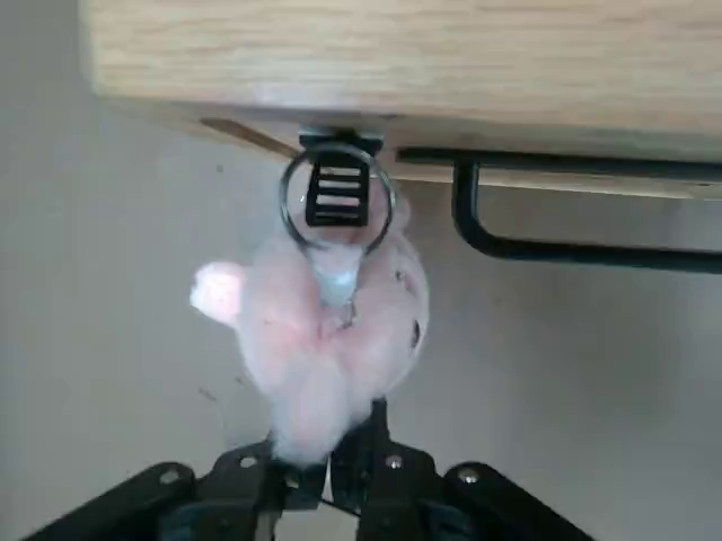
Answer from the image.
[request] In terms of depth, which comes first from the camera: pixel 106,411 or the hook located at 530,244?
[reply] the hook located at 530,244
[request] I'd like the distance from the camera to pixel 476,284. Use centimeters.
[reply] 40.4 cm
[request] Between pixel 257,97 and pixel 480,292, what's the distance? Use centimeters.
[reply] 36.1 cm
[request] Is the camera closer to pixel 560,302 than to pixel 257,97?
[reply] nope
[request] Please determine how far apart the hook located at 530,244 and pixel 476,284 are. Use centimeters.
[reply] 26.4 cm
